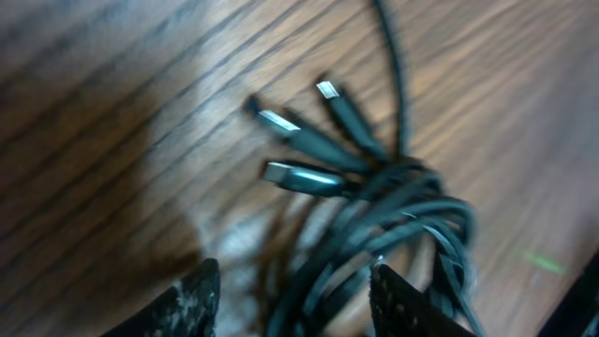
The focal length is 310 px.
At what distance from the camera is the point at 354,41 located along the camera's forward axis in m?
0.109

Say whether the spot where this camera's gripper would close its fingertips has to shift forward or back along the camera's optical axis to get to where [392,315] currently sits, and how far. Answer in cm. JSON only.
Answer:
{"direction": "back", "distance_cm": 2.0}

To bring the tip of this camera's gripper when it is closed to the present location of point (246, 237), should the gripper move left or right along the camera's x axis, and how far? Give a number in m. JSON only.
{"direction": "left", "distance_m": 0.018}

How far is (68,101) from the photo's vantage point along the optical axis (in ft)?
0.236

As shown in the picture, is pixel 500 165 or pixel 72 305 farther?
pixel 500 165

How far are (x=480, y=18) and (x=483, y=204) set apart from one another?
111mm

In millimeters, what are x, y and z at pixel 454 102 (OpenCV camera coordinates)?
(76, -33, 149)

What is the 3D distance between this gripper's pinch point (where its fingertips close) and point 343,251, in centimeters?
2.9

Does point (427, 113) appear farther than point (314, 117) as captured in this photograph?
Yes

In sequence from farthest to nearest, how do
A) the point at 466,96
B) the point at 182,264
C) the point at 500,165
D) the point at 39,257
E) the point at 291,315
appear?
the point at 500,165 > the point at 466,96 > the point at 291,315 > the point at 182,264 > the point at 39,257

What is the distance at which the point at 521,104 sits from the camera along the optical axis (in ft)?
0.606

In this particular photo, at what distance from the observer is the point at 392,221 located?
0.127 meters

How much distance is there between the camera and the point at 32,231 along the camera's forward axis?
75 mm

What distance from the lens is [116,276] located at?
8.8 cm

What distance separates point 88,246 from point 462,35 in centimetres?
16.7

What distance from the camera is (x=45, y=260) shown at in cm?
7.8

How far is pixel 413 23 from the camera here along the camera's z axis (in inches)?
4.79

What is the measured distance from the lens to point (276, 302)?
0.122 metres

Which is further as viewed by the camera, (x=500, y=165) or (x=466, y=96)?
(x=500, y=165)

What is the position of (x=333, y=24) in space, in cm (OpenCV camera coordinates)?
(1.1, -4.9, 10.3)

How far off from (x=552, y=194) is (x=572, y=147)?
1.60 inches

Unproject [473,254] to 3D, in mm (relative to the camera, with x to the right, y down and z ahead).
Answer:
(117, 57, 204)

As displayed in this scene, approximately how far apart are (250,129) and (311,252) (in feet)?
0.193

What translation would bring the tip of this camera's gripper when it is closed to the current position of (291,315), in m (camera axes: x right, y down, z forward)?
(-0.003, 0.025, 0.026)

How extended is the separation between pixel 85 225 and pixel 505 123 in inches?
8.30

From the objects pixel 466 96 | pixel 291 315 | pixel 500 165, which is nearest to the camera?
pixel 291 315
